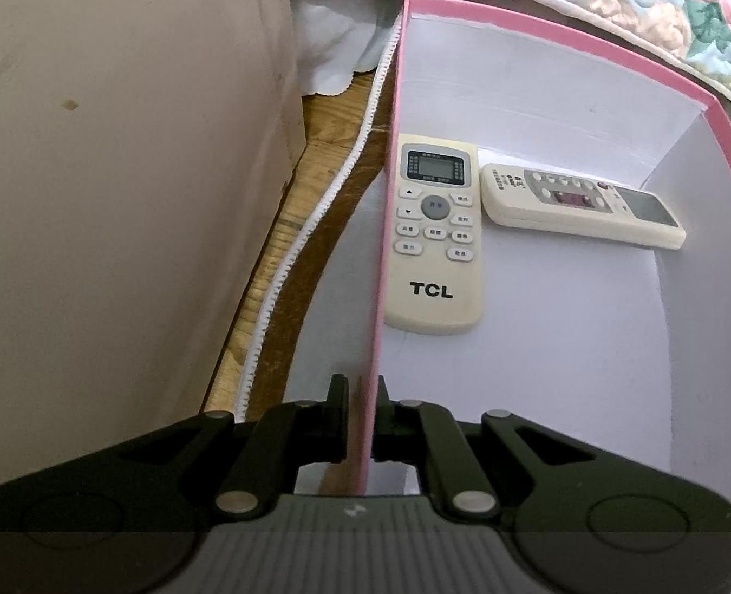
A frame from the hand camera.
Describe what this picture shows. A black gripper is positioned over the pink-edged side of a white box holding two cream remote controls, with a beige surface and wooden flooring to the left.
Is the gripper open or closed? The gripper is slightly open, with a small gap between its fingers.
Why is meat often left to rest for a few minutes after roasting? Resting helps the meat keep its juices when it is cut.
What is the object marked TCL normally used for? Controlling an appliance from a distance
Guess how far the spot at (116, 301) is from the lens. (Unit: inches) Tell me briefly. The camera is 4.2 inches from the spot at (116, 301).
